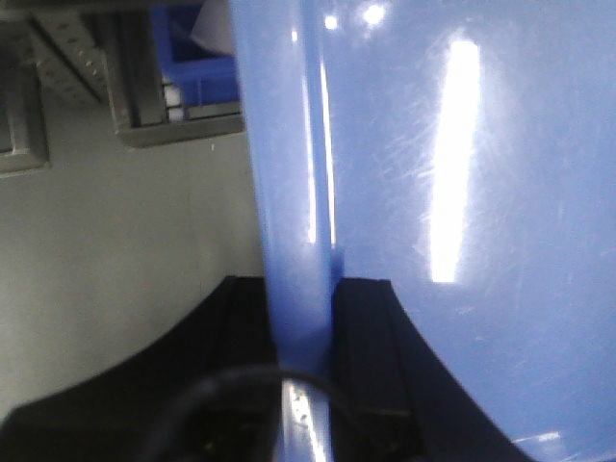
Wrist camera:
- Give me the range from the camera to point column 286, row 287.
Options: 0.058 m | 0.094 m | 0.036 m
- 0.094 m
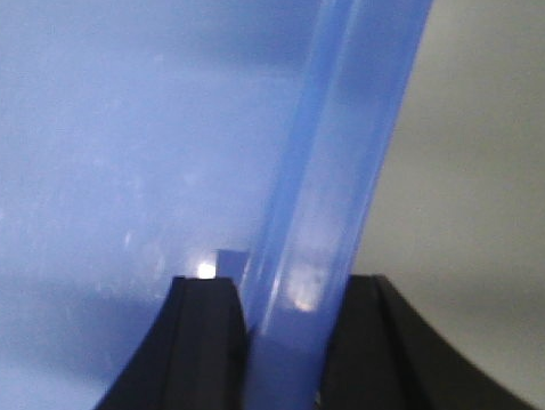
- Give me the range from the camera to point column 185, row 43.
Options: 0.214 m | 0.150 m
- 0.150 m
